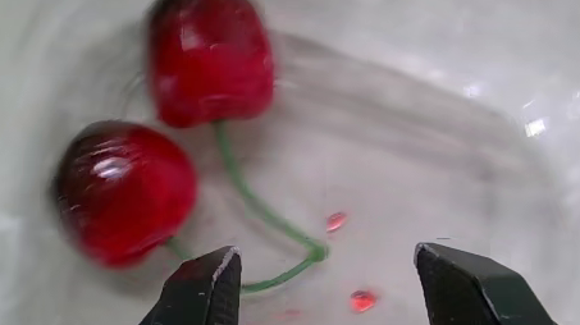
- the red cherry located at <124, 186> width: 1 inch
